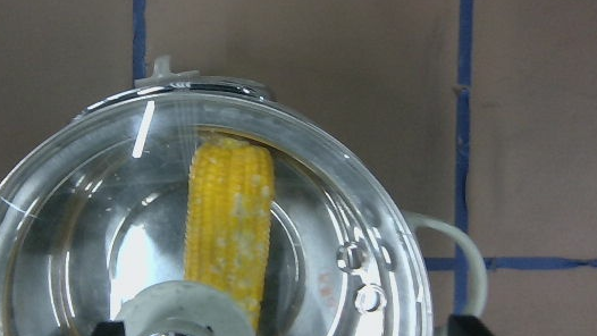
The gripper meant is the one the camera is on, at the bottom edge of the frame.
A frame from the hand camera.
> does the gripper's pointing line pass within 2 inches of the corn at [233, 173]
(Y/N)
Y
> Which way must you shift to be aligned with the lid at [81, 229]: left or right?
left
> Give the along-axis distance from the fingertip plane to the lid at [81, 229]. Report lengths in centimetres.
approximately 18.2 centimetres
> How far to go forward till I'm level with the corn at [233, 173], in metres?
approximately 0.146 metres
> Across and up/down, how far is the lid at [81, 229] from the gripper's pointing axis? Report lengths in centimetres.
left by 11.8 centimetres and down by 2.1 centimetres
